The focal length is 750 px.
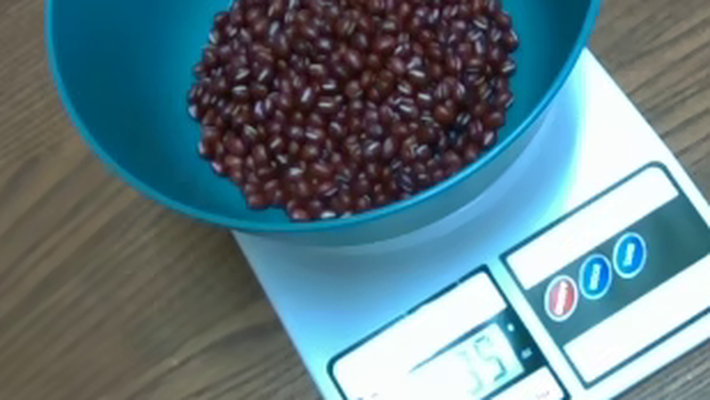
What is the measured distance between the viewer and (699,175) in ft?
0.923

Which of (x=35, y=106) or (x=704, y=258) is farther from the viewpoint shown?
(x=35, y=106)

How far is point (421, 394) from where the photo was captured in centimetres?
25.5

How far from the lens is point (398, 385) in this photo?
0.257 m

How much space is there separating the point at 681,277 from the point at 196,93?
187 millimetres

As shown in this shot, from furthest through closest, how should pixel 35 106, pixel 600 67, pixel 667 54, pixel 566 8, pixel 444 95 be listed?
pixel 35 106 > pixel 667 54 > pixel 600 67 > pixel 444 95 > pixel 566 8

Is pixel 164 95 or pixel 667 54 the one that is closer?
pixel 164 95

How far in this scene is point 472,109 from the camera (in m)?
0.263

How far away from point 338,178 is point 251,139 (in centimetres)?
3.5

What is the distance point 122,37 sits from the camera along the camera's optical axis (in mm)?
266

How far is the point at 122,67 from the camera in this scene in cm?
26.2

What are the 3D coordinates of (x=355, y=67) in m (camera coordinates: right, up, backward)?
(0.001, 0.045, -0.268)

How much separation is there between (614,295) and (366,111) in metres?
0.108

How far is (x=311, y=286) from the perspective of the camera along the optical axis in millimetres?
275

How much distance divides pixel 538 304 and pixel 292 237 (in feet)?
0.312

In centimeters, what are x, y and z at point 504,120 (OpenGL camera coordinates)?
(5.3, 2.7, -26.3)

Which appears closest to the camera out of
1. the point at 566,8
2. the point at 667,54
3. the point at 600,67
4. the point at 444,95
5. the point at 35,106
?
the point at 566,8

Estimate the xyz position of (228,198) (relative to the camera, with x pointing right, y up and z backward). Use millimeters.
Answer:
(-43, 0, -265)

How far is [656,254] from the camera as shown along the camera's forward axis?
25.6 centimetres

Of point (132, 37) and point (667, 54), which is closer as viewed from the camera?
point (132, 37)

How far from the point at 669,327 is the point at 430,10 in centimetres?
14.0

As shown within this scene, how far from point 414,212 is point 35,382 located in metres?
0.194

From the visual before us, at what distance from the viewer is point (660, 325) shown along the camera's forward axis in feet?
0.815
